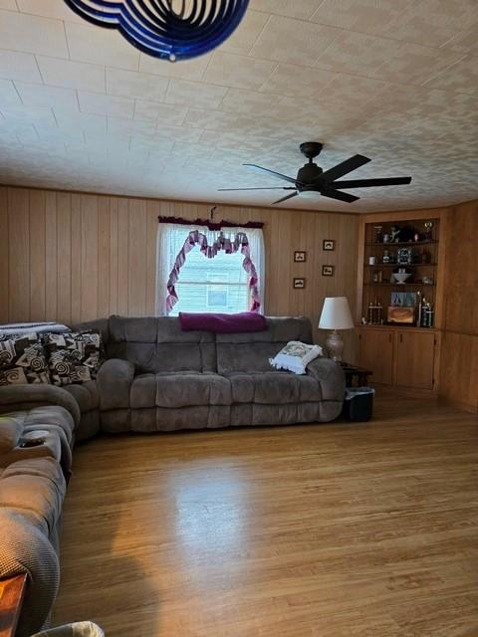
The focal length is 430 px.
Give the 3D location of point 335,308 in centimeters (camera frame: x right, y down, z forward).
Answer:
(110, -12, 490)

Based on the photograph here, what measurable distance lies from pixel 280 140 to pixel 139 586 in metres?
2.87

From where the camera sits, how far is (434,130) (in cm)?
287

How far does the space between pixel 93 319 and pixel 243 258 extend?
1955 millimetres

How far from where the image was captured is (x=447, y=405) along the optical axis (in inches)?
198

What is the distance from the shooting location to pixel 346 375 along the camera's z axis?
4.80m

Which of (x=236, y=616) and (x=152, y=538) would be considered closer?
(x=236, y=616)

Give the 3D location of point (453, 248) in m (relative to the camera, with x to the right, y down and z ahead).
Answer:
(2.57, -0.84, 5.15)

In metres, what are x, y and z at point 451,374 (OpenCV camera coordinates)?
(2.51, 0.67, 5.08)

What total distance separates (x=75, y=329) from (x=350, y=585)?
347 centimetres

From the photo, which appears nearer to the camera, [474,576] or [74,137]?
[474,576]

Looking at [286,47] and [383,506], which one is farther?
[383,506]

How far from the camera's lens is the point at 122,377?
12.5 feet

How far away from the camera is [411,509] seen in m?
2.62

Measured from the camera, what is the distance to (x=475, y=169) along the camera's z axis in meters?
3.69

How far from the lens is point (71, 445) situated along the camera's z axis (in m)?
2.89

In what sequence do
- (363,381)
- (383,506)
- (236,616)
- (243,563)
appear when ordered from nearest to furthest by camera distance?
(236,616) < (243,563) < (383,506) < (363,381)

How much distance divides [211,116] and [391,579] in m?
2.74

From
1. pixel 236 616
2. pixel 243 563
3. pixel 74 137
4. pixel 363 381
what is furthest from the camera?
pixel 363 381

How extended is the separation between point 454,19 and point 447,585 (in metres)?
2.40

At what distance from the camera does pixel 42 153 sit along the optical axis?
11.5 ft

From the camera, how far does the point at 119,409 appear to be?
3773 mm

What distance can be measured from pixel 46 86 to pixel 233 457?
9.08 feet
